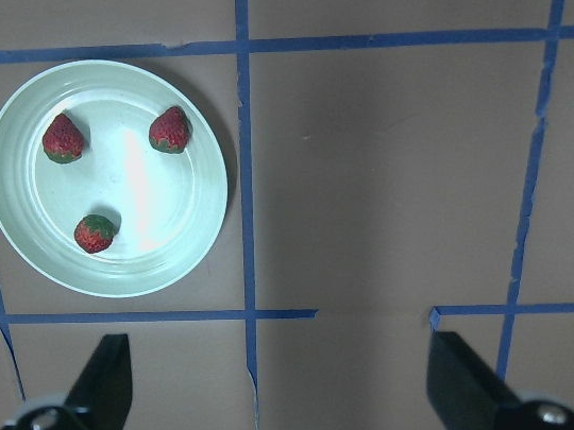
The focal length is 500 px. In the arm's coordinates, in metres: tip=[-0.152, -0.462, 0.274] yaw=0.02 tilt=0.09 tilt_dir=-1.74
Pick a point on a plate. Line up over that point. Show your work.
Plate: at (150, 194)
Spot straight below the gripper: (267, 176)
Error right in the image ≈ -0.099 m
Error up in the image ≈ -0.013 m
Image right, in the arm's axes = (cos(yaw), sin(yaw)) = (cos(0.02), sin(0.02)) = (1.000, 0.020)
Image up, in the arm's axes = (-sin(yaw), cos(yaw)) = (-0.020, 1.000)
Move = error right · image right + error up · image up = -0.099 · (1.000, 0.020) + (-0.013) · (-0.020, 1.000) = (-0.099, -0.015) m
Goal = tip + move = (-0.152, -0.462) + (-0.099, -0.015) = (-0.251, -0.477) m
Distance to move = √((-0.099)² + (-0.015)²) = 0.100 m
Lined up before the move (within 0.02 m)? 0.100 ≥ 0.02, so no
